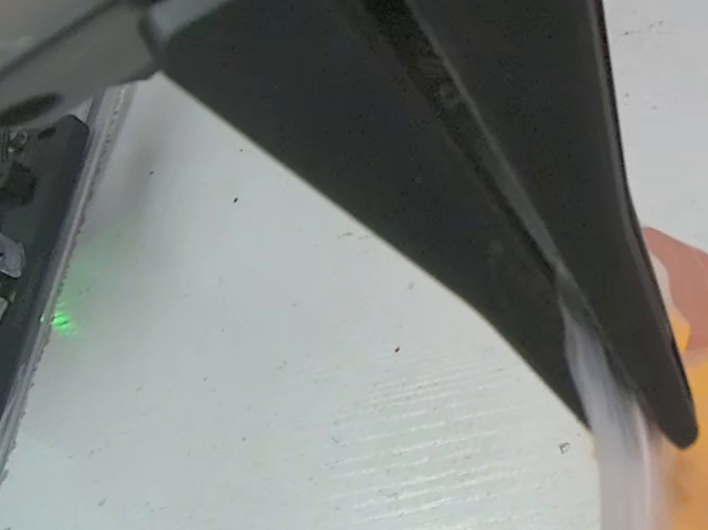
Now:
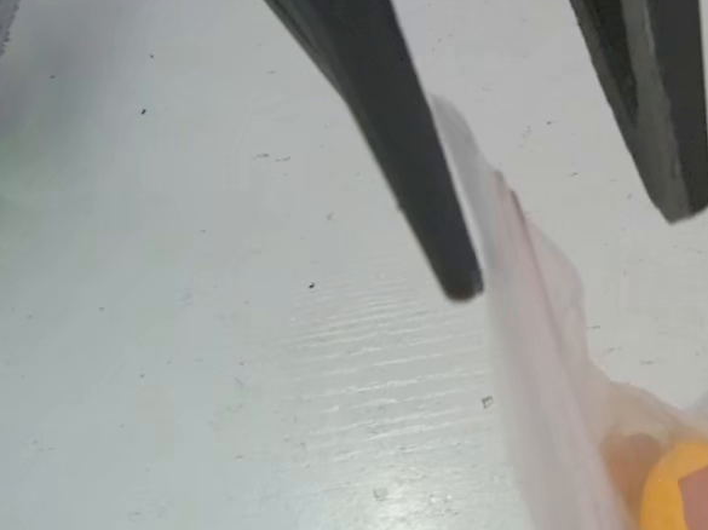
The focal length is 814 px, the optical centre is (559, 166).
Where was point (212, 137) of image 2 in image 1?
[297, 219]
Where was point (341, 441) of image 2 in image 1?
[431, 489]
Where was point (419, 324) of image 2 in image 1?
[498, 380]
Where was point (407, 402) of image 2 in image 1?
[489, 451]
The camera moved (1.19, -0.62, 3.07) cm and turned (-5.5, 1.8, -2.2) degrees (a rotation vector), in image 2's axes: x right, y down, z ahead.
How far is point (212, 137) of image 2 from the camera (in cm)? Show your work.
Same point in image 1: (297, 219)
Lens distortion: small
Corrected for the turn = (297, 219) rotated by (5.5, -1.8, 2.2) degrees = (268, 130)
Shift in x = 268 − 212 = 56 px
Pixels from centre = 268 − 559 = -291 px
Depth = (focal length × move right − pixels from centre × move ahead) / shift = (814 × 1.19 − (-291) × 3.07) / 56 = (968.66 − (-893.37)) / 56 = 1862.03 / 56 = 33.3 cm
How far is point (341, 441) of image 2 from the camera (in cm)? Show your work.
Same point in image 1: (431, 489)
Lens distortion: small, but non-square pixels can throw off triangulation
Estimated depth ≈ 25.4 cm
